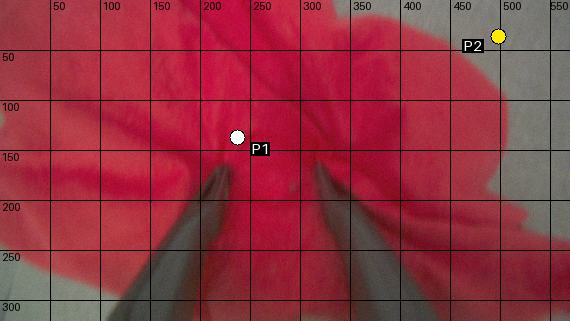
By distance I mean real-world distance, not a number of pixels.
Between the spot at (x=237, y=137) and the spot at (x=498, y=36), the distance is 0.13 meters.
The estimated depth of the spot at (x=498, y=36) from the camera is 0.10 meters.
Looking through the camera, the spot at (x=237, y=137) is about 0.10 meters away.
